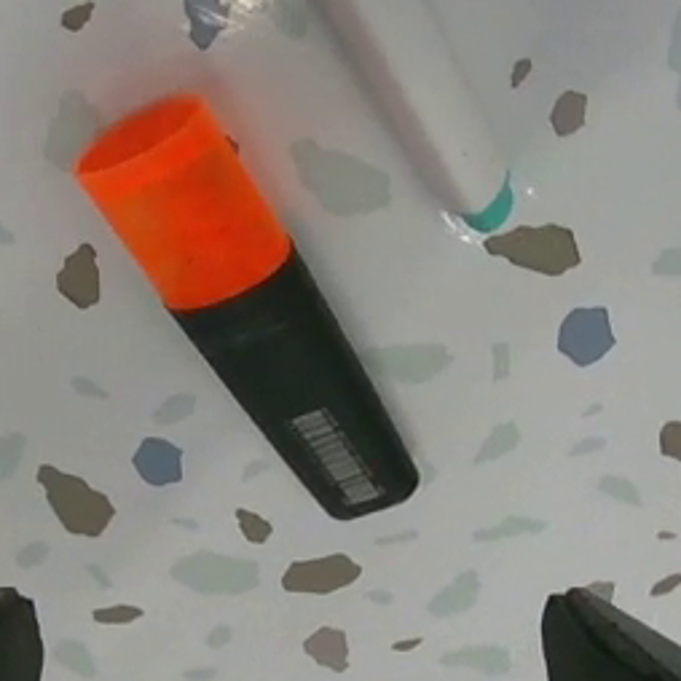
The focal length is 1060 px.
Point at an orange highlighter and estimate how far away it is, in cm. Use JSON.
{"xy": [162, 175], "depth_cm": 17.6}
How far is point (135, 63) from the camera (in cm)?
17.9
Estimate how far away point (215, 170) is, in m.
0.18
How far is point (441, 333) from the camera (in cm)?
22.3
